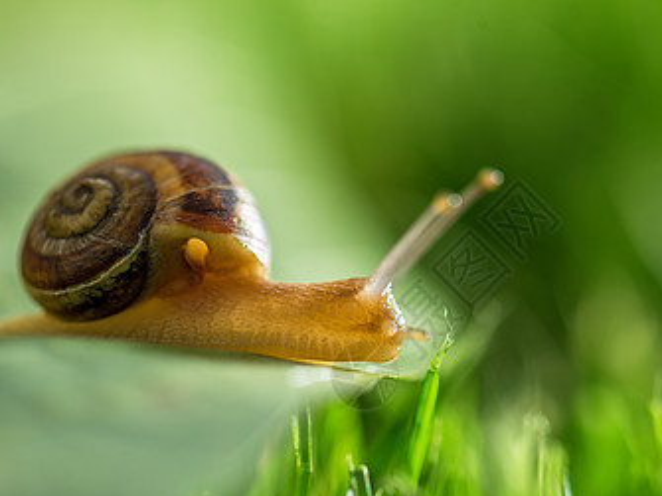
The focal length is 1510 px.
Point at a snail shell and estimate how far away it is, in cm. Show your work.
Location: (135, 232)
Opposite edges: (22, 265), (251, 196)
Size in the image = sqrt((251 - 22)^2 + (265 - 196)^2) = 239 px
True size: about 1.7 cm
Depth = focal length * true size / size in the image = 1510 * 1.7 / 239 = 10.7 cm
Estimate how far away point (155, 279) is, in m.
0.11
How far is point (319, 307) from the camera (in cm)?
10.7
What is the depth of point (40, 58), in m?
0.14
